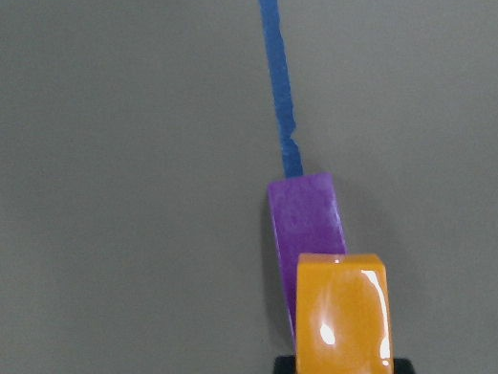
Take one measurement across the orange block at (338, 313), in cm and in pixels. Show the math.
True size: about 3.2 cm
Endpoints: (296, 313), (388, 313)
Size in pixels = 388 - 296 = 92 px
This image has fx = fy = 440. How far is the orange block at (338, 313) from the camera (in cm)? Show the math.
Distance from the camera = focal length * true size / size in pixels = 440 * 3.2 / 92 = 15.3 cm
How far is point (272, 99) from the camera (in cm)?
23.3
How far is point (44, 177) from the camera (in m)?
0.228
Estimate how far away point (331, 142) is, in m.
0.232
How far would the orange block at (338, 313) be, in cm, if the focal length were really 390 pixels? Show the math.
Distance from the camera = focal length * true size / size in pixels = 390 * 3.2 / 92 = 13.6 cm
